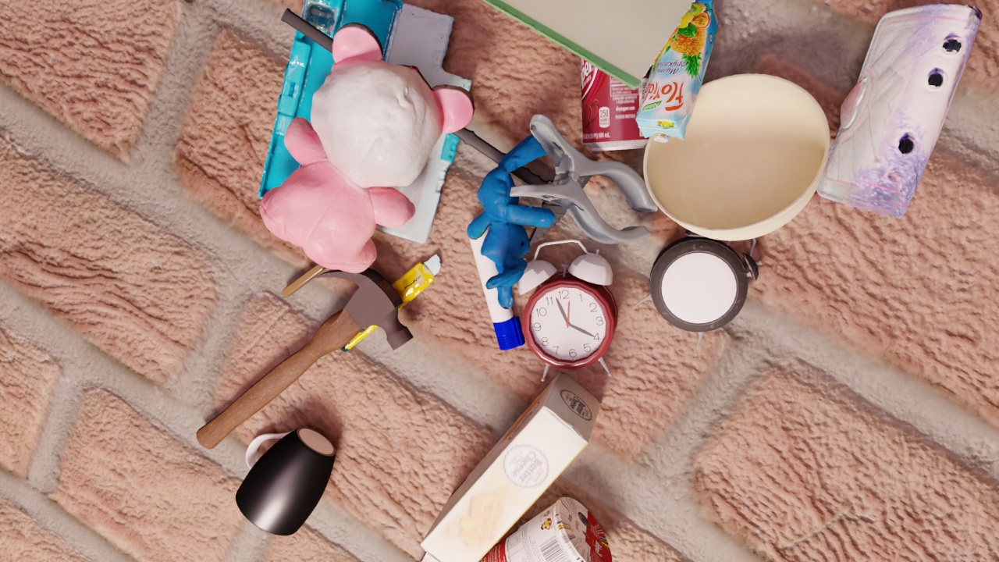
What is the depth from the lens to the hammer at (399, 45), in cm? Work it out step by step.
Edge pixels: (270, 152), (503, 152)
Real span parallel to the image plane ~ 22.5 cm
Apparent span = 503 - 270 = 233 px
Focal length ~ 720 px
Depth = focal length * real span / apparent span = 720 * 22.5 / 233 = 69.5 cm
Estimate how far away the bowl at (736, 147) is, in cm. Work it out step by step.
Edge pixels: (644, 153), (829, 152)
Real span parallel to the image plane ~ 16.3 cm
Apparent span = sqrt((829 - 644)**2 + (153 - 152)**2) = 185 px
Depth = focal length * real span / apparent span = 720 * 16.3 / 185 = 63.4 cm
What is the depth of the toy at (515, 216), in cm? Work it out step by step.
Edge pixels: (533, 136), (505, 308)
Real span parallel to the image plane ~ 16.1 cm
Apparent span = sqrt((533 - 505)**2 + (308 - 136)**2) = 174 px
Depth = focal length * real span / apparent span = 720 * 16.1 / 174 = 66.6 cm
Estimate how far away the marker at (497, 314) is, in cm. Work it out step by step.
Edge pixels: (480, 237), (513, 348)
Real span parallel to the image plane ~ 12.0 cm
Apparent span = sqrt((513 - 480)**2 + (348 - 237)**2) = 116 px
Depth = focal length * real span / apparent span = 720 * 12.0 / 116 = 74.5 cm
